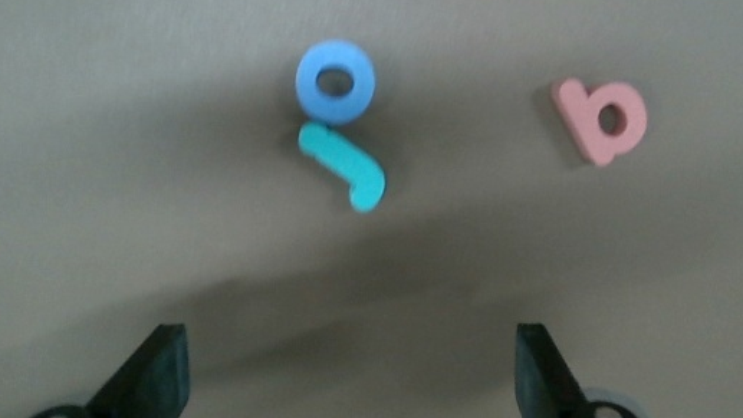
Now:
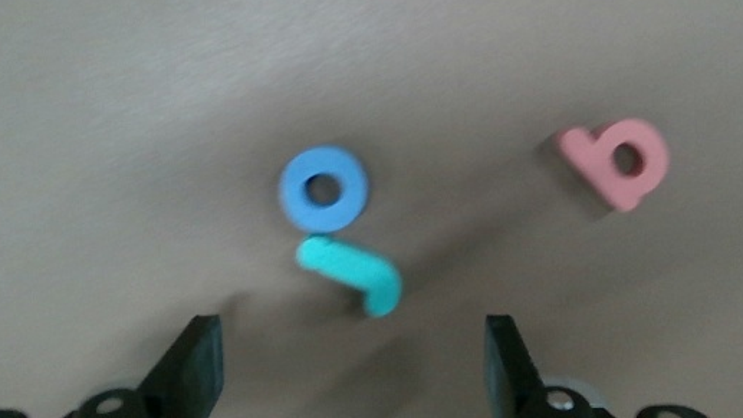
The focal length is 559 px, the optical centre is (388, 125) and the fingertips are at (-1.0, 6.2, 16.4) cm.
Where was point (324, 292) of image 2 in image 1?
[314, 179]
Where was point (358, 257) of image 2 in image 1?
[351, 151]
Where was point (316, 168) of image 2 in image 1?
[334, 60]
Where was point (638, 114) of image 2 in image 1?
[629, 80]
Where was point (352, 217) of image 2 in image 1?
[355, 115]
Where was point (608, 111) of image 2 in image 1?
[604, 72]
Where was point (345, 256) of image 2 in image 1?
[340, 147]
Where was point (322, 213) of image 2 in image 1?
[329, 103]
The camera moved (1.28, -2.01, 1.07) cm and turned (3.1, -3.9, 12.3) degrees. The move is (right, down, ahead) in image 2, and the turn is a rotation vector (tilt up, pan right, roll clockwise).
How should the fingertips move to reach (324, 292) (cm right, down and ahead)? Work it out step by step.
Same point in image 1: (314, 179)
Lens distortion: small
Without the rotation = (314, 179) rotated by (-3.1, 3.9, -12.3) degrees = (368, 220)
Parallax in y = 220 − 292 = -72 px
Pixels from centre = 220 − 125 = 95 px
Depth = (focal length × move down − pixels from centre × move ahead) ÷ parallax = (559 × (-2.01) − 95 × 1.07) ÷ (-72) = (-1123.59 − 101.65) ÷ (-72) = -1225.24 ÷ (-72) = 17.0 cm
Right of the camera = (x − centre x) × depth ÷ focal length = (324 − 388) × 17.0 ÷ 559 = -1.9 cm
Down from the camera = (y − centre y) × depth ÷ focal length = (292 − 125) × 17.0 ÷ 559 = 5.1 cm
Offset = (right, down, depth) − fingertips = (-1.9, 5.1, 17.0) − (-1.0, 6.2, 16.4) = (-0.9, -1.1, 0.6) cm
Is that point where the fingertips would close? maybe
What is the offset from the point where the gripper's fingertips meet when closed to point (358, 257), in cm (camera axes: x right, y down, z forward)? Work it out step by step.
Same point in image 1: (351, 151)
Lens distortion: small
Without the rotation = (351, 151) rotated by (-3.1, 3.9, -12.3) degrees = (398, 184)
Parallax in y = 184 − 257 = -73 px
Pixels from centre = 184 − 125 = 59 px
Depth = (focal length × move down − pixels from centre × move ahead) ÷ parallax = (559 × (-2.01) − 59 × 1.07) ÷ (-73) = (-1123.59 − 63.13) ÷ (-73) = -1186.72 ÷ (-73) = 16.3 cm
Right of the camera = (x − centre x) × depth ÷ focal length = (358 − 388) × 16.3 ÷ 559 = -0.9 cm
Down from the camera = (y − centre y) × depth ÷ focal length = (257 − 125) × 16.3 ÷ 559 = 3.8 cm
Offset = (right, down, depth) − fingertips = (-0.9, 3.8, 16.3) − (-1.0, 6.2, 16.4) = (0.1, -2.4, -0.1) cm
Is that point where the fingertips would close? no
